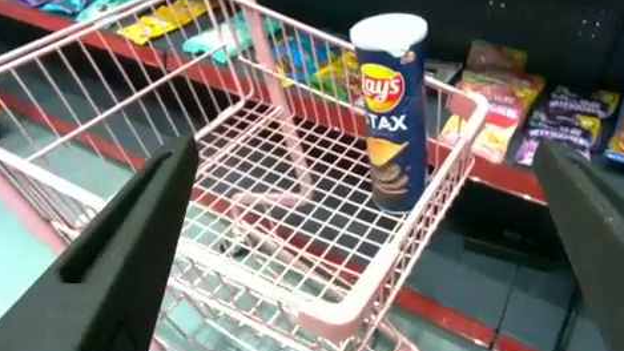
(1) Is it the pink cart @ (309, 310) or the blue chip can @ (389, 111) that's farther from the camera?
Solution: the blue chip can
(2) Depth estimate for point (105, 158), please. Round it. Spell it out.
Solution: one hundred fifty-eight centimetres
(3) Please tell me the depth of point (447, 339) as seen from the camera. Round it. Spell it out.
Solution: ninety-seven centimetres
(4) Okay, point (555, 41) versus point (381, 117): which one's closer to the camera?
Solution: point (381, 117)
(5) point (514, 148) or point (516, 83) nearer to camera
Solution: point (514, 148)
(6) Could you estimate how far point (504, 56) is from the camera? Round it. Spell it out.
Solution: eighty-five centimetres
